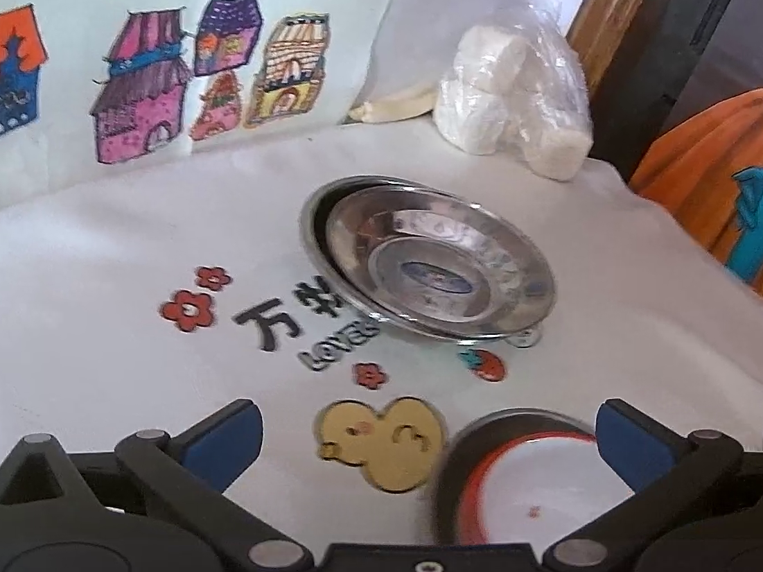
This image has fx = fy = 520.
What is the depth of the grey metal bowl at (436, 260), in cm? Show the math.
Actual size ≈ 15.5 cm
Opposite edges: (326, 223), (552, 306)
Size in the image = sqrt((552 - 326)^2 + (306 - 223)^2) = 241 px
Depth = focal length * actual size / size in the image = 520 * 15.5 / 241 = 33.4 cm
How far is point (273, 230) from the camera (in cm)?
34.1
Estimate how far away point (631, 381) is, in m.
0.364
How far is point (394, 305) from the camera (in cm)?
30.5
